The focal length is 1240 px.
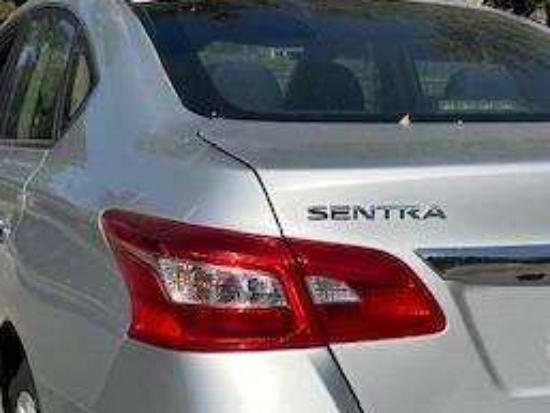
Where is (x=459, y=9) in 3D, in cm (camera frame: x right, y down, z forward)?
(60, -63, 405)

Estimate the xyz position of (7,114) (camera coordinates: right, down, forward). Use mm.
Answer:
(-892, -303, 4254)

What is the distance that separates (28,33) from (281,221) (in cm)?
223

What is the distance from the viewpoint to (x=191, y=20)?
345cm

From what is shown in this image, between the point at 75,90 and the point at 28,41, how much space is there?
3.01ft

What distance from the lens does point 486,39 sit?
3.75 m

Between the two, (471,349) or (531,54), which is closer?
(471,349)

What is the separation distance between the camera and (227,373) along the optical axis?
2320mm

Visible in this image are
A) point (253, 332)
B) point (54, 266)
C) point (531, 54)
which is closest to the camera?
point (253, 332)

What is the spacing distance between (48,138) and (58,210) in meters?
0.50

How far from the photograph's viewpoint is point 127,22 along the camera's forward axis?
3386 mm

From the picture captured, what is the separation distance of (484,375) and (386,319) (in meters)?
0.25

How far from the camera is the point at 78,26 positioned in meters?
3.68

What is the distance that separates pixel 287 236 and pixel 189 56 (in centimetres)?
97

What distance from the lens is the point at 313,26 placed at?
139 inches

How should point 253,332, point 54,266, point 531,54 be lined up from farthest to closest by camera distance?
point 531,54 > point 54,266 > point 253,332

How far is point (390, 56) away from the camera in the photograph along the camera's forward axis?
3.50 meters

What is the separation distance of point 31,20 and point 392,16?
1304 millimetres

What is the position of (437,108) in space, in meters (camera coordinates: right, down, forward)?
(0.42, -0.25, 3.22)

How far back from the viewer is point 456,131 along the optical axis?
283cm

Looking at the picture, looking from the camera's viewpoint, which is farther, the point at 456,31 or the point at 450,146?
the point at 456,31

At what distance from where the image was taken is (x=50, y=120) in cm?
359

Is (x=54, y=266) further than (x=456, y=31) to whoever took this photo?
No
